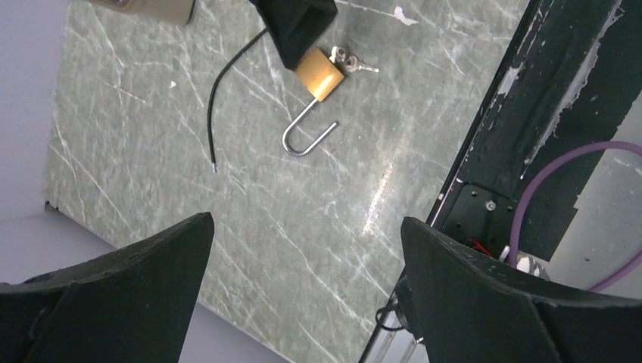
In this photo, of point (484, 274) and point (433, 69), the more distant one is point (433, 69).
In camera coordinates, point (150, 160) has a depth of 55.4 cm.
The vector from point (484, 274) to point (262, 75) has a length of 43.5 cm.
